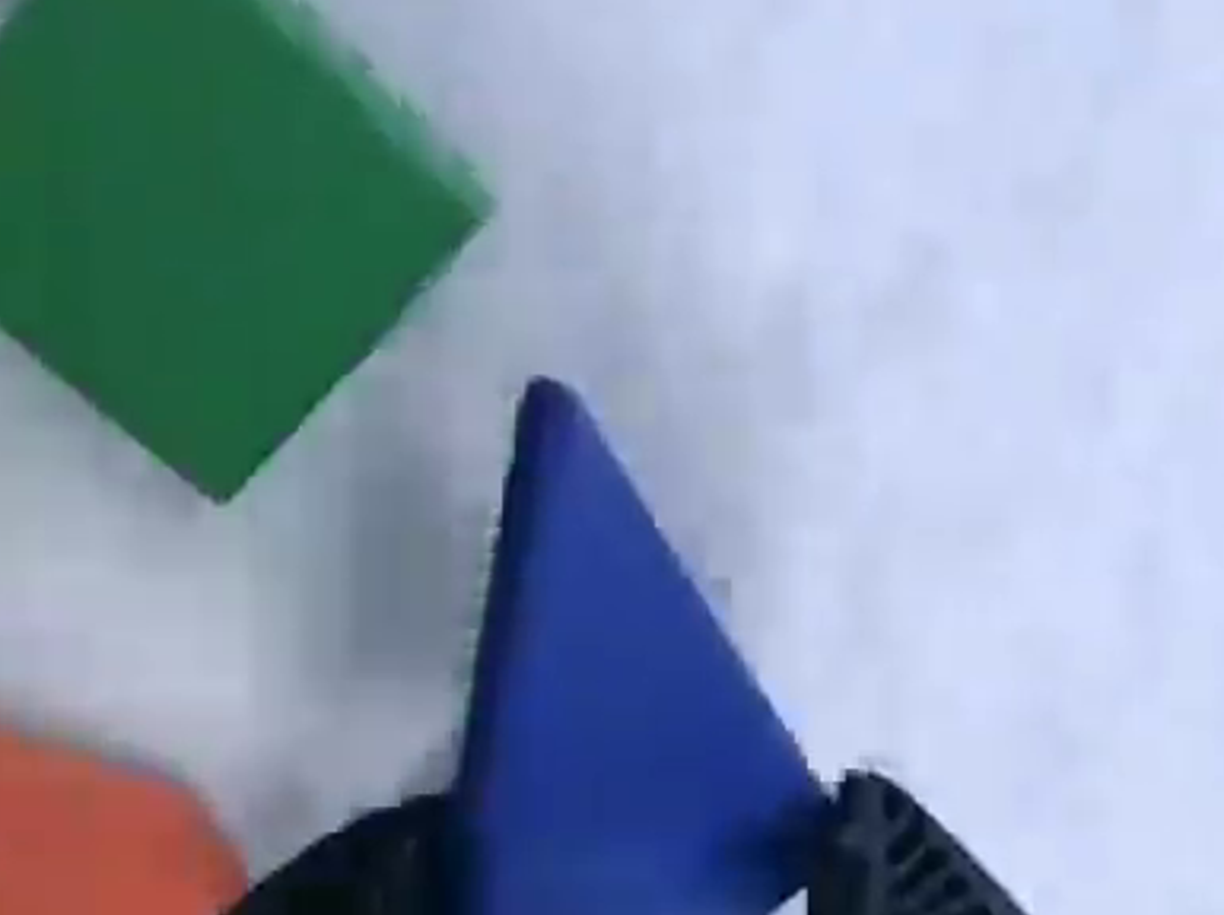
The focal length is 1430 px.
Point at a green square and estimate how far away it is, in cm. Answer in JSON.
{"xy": [170, 185], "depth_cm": 11.2}
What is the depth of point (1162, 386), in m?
0.13
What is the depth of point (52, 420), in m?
0.13
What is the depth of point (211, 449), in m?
0.12
